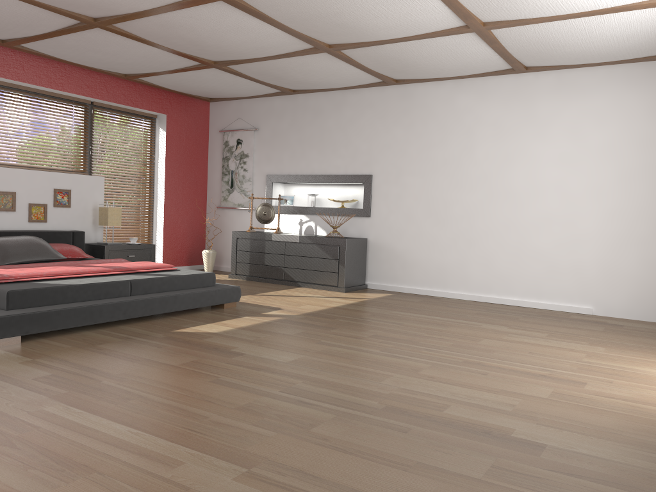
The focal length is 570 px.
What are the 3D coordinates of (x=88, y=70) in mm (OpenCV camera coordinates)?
(-2750, -2021, 6529)

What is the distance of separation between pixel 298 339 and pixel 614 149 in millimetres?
3663

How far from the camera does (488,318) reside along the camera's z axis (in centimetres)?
509

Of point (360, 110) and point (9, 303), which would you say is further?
point (360, 110)

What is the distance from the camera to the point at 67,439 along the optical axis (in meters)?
2.08

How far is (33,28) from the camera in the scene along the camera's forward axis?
487 centimetres

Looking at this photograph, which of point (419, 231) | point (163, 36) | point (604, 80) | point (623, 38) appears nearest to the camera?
point (623, 38)

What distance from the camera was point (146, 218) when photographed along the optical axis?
299 inches

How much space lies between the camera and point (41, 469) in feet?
6.03

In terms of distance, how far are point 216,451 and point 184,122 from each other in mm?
6464

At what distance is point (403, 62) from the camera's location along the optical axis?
534 cm

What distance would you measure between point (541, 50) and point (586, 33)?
1.69 feet

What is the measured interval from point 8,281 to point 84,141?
11.1 ft

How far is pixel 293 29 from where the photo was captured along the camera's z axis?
4.64 meters

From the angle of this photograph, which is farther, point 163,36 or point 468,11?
point 163,36

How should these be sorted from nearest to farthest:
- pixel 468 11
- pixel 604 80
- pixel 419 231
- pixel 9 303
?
pixel 9 303
pixel 468 11
pixel 604 80
pixel 419 231

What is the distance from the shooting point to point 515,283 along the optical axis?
5953mm

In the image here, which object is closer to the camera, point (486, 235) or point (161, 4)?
point (161, 4)

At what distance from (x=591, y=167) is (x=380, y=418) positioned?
417 cm

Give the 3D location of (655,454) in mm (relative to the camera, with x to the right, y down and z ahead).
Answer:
(1256, 799, 2177)

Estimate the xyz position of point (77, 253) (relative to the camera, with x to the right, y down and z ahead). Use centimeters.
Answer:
(-247, 7, 560)

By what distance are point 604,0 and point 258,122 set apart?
4.85 m

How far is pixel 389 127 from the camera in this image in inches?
263
